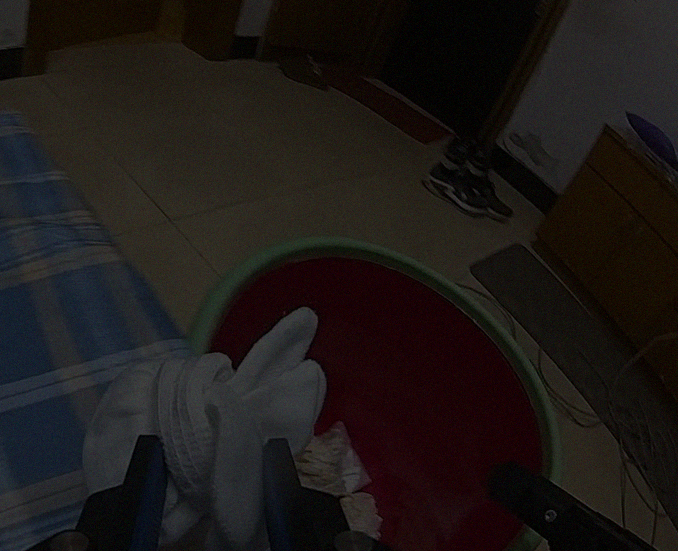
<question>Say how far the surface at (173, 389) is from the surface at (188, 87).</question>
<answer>~1.88 m</answer>
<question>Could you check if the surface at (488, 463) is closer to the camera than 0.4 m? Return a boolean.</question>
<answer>True</answer>
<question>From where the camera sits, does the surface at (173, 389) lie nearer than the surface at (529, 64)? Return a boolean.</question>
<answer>True</answer>
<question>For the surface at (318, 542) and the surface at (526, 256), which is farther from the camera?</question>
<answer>The surface at (526, 256)</answer>
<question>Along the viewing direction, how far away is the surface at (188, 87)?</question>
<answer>~1.76 m</answer>
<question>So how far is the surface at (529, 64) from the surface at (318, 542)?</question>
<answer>~2.50 m</answer>
